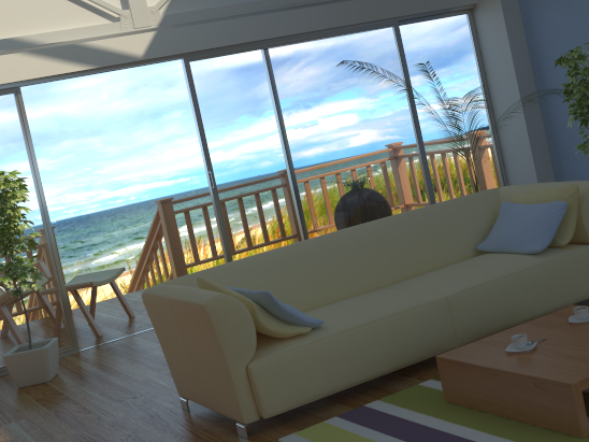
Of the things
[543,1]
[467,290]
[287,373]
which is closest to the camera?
[287,373]

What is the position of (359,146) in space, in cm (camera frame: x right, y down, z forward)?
(55, -63, 810)

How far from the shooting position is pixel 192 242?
376 inches

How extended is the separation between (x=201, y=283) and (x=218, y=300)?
497 millimetres

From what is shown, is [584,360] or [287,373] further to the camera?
[287,373]

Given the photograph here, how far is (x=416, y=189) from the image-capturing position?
837 cm

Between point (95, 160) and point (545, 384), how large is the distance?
430 inches

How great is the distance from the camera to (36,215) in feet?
22.6

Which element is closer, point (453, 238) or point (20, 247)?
point (453, 238)

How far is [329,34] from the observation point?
7.95 m

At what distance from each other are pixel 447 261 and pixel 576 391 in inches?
81.3

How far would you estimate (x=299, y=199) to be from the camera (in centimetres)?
783

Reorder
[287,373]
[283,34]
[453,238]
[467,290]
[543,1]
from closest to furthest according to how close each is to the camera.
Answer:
[287,373], [467,290], [453,238], [283,34], [543,1]

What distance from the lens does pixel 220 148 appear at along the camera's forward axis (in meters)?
7.51

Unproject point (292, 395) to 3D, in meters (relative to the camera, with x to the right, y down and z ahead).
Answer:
(-0.01, 0.76, 4.25)

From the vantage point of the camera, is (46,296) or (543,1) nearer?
(46,296)

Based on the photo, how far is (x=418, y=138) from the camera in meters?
8.37

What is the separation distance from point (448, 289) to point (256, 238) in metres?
3.11

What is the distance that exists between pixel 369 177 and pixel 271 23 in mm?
1568

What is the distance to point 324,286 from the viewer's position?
5.06m

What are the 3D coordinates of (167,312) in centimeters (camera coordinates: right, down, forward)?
(-61, 43, 455)

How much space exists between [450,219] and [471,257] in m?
0.24

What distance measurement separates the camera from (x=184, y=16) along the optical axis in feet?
24.1
